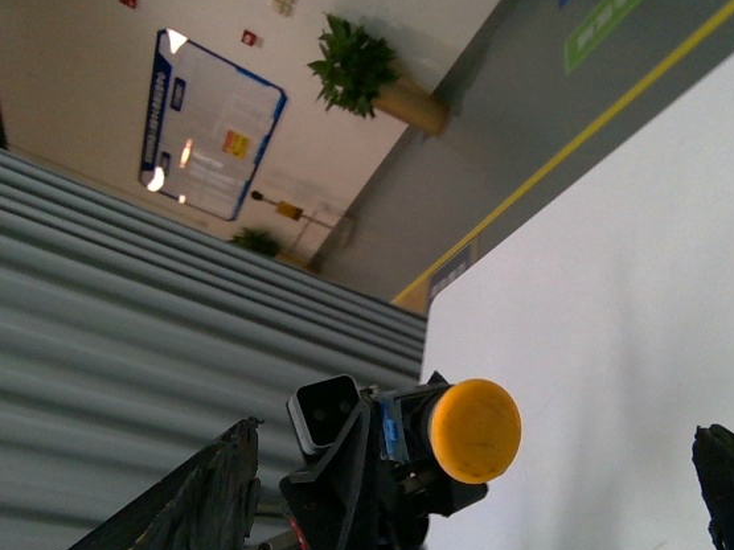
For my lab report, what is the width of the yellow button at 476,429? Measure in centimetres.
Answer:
I'd put it at 3.1 centimetres.
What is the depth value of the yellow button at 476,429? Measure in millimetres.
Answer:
I'd say 167 millimetres.
